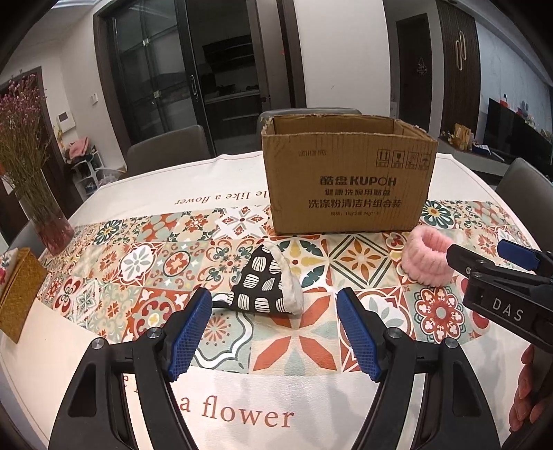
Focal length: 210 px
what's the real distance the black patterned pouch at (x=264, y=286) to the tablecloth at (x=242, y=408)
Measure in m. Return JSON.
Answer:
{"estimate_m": 0.131}
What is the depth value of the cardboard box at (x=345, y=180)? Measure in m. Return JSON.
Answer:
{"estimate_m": 0.246}
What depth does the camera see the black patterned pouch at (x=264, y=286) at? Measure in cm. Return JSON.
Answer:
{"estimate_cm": 21.9}
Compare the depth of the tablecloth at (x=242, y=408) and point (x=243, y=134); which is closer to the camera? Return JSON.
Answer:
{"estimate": "tablecloth at (x=242, y=408)"}
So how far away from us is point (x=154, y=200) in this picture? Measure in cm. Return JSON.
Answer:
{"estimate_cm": 48.3}
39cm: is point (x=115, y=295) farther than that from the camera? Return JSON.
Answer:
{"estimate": false}
